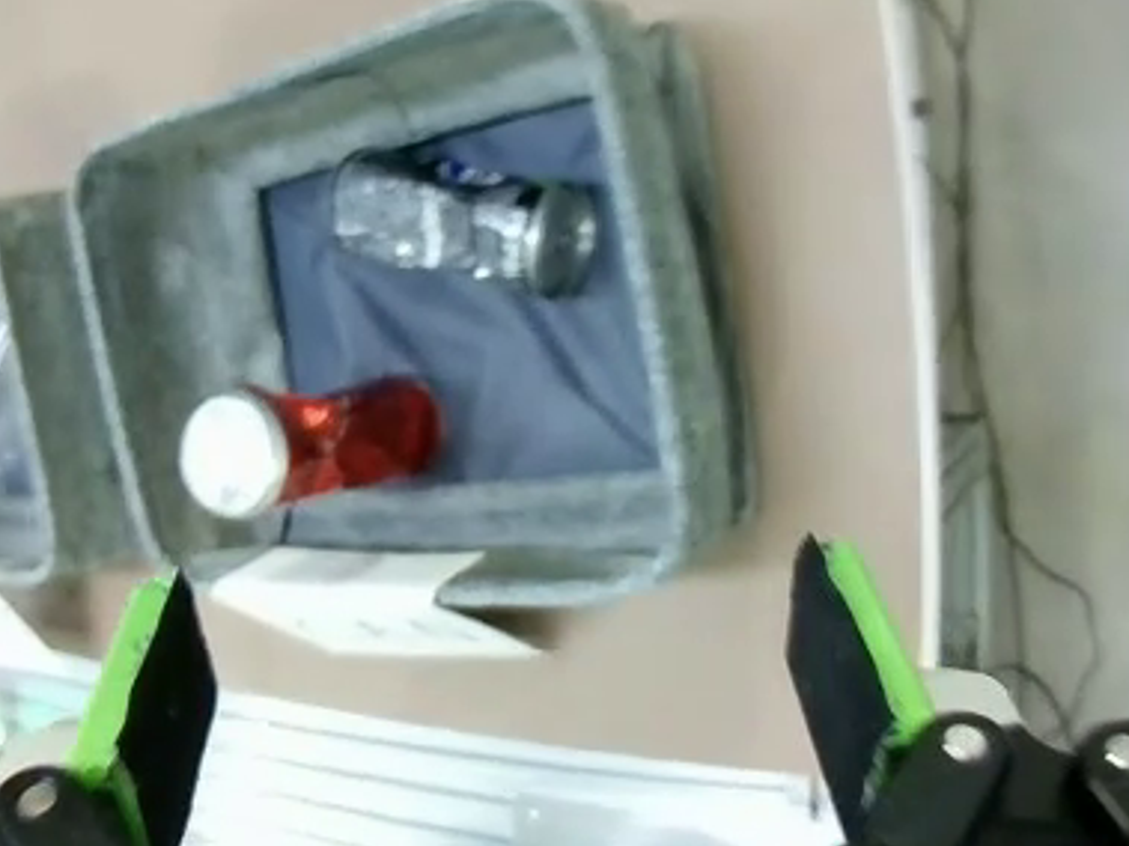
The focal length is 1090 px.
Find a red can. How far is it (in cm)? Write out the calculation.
Location: (257, 448)
Edge pixels: (306, 396), (313, 497)
Apparent size = √((313 − 306)² + (497 − 396)²) = 101 px
Real size ≈ 4.2 cm
Depth = focal length × real size / apparent size = 1090 × 4.2 / 101 = 45.3 cm
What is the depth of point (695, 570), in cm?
45.6
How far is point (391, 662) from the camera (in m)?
0.54
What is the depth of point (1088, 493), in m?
1.08
